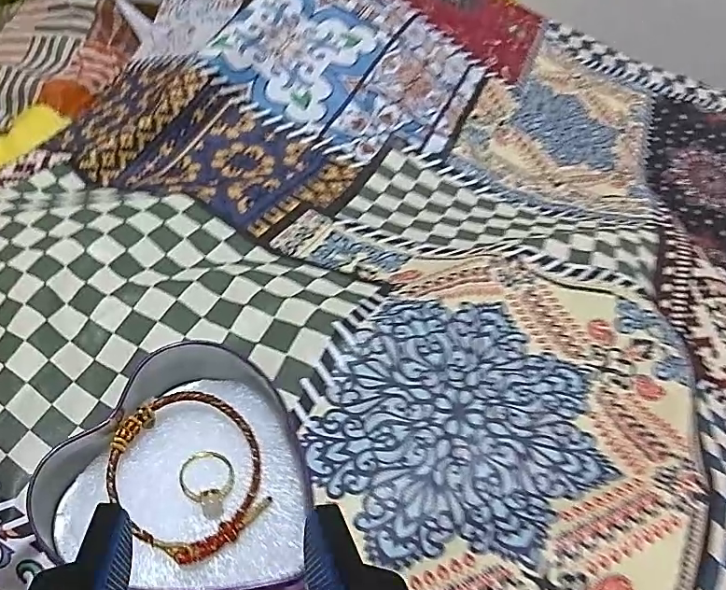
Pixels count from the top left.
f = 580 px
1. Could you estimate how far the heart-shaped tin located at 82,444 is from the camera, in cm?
approximately 18.1 centimeters
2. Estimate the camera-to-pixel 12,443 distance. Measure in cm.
approximately 19.4 centimeters
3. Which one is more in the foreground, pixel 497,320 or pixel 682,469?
pixel 682,469
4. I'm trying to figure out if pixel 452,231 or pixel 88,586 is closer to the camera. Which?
pixel 88,586
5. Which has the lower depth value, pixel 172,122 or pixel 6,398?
pixel 6,398
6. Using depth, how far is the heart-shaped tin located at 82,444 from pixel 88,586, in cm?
approximately 11.8 centimeters
